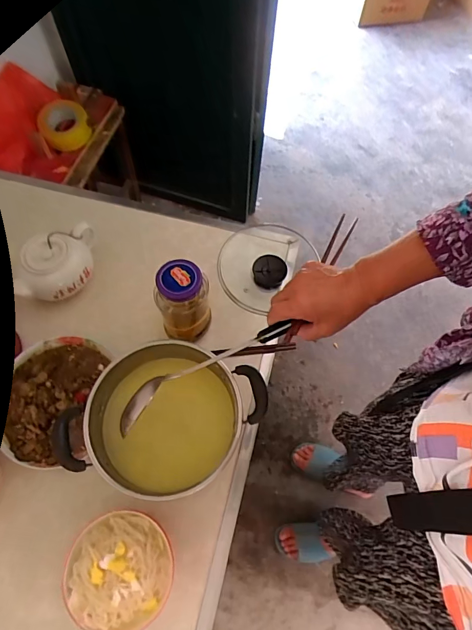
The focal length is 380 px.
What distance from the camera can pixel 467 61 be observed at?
6.038 ft

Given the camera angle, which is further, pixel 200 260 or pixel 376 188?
pixel 376 188

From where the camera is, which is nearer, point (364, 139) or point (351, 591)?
point (351, 591)

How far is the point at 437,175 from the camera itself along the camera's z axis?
1.624 meters

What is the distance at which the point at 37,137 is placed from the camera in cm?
103.5

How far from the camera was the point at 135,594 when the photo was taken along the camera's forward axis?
0.492m

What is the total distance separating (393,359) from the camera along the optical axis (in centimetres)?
126.0

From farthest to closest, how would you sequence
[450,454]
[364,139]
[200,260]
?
1. [364,139]
2. [200,260]
3. [450,454]

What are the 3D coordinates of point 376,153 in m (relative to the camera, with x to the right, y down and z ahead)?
(0.633, -0.725, 1.721)

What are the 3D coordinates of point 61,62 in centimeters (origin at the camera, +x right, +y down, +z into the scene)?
(-61.1, -88.3, 133.7)

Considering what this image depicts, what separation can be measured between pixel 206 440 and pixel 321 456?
1.884 ft

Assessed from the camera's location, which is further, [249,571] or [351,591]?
[249,571]

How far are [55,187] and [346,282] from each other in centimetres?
78.7

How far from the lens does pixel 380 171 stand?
1.656 m

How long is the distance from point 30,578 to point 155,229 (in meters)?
0.689

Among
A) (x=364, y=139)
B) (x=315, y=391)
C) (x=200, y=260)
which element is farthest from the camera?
(x=364, y=139)

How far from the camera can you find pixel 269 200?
1.600 m

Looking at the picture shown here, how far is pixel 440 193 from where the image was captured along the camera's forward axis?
5.249 ft

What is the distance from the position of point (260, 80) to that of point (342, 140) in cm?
90.8

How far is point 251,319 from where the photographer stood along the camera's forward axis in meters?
0.772

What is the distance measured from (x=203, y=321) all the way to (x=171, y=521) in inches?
13.41

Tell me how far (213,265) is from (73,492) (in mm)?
510

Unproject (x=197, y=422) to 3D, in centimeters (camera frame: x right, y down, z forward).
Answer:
(-6.3, 17.6, 62.8)
